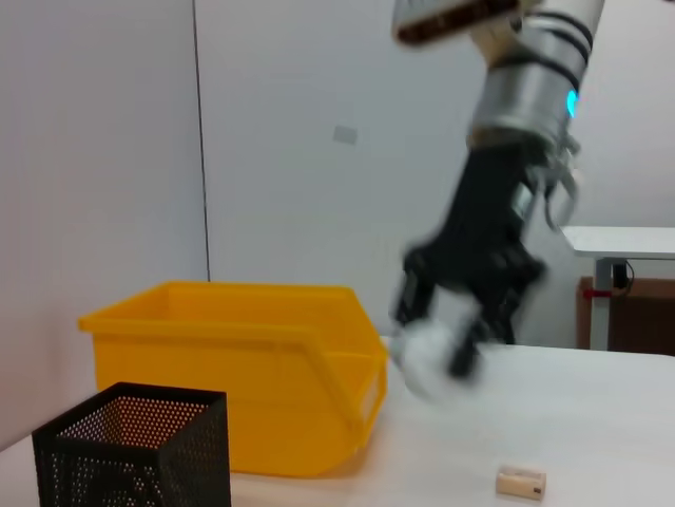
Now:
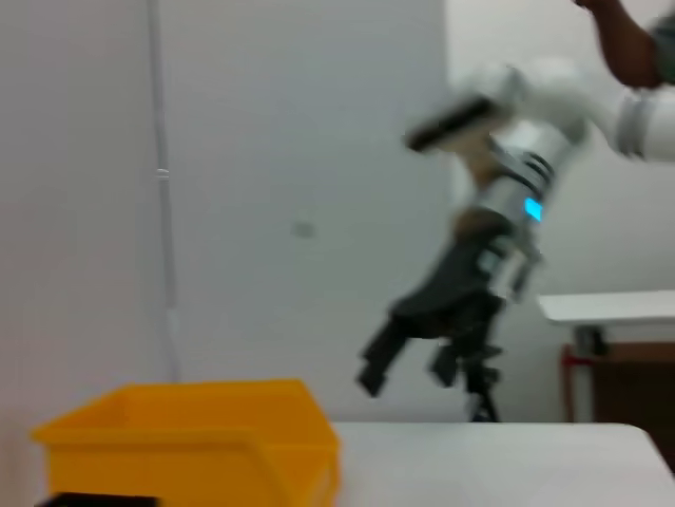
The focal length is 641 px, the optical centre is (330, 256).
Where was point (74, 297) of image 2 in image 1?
[113, 188]
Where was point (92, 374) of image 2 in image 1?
[129, 268]
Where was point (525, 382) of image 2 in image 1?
[540, 312]
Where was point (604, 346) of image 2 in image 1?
[626, 280]
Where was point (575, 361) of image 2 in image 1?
[595, 294]
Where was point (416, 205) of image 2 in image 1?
[472, 114]
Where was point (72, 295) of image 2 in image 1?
[111, 185]
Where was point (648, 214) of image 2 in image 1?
out of view
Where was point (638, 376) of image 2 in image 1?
[657, 312]
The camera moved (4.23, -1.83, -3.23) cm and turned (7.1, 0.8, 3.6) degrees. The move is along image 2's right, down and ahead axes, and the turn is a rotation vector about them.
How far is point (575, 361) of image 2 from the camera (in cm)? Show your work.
Same point in image 1: (595, 294)
Lens distortion: small
Without the rotation = (595, 294) rotated by (-7.1, -0.8, -3.6) degrees = (592, 358)
Parallax in x = 592 - 575 = 17 px
Pixels from centre = 592 - 330 = 262 px
Depth = (focal length * move right - pixels from centre * move ahead) / parallax = (641 * 4.23 - 262 * (-3.23)) / 17 = (2711.43 - (-846.26)) / 17 = 3557.69 / 17 = 209.3 cm
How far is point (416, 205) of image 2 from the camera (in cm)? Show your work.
Same point in image 1: (472, 114)
Lens distortion: small
Without the rotation = (472, 114) rotated by (-7.1, -0.8, -3.6) degrees = (453, 188)
Parallax in x = 453 - 416 = 37 px
Pixels from centre = 453 - 330 = 123 px
Depth = (focal length * move right - pixels from centre * move ahead) / parallax = (641 * 4.23 - 123 * (-3.23)) / 37 = (2711.43 - (-397.29)) / 37 = 3108.72 / 37 = 84.0 cm
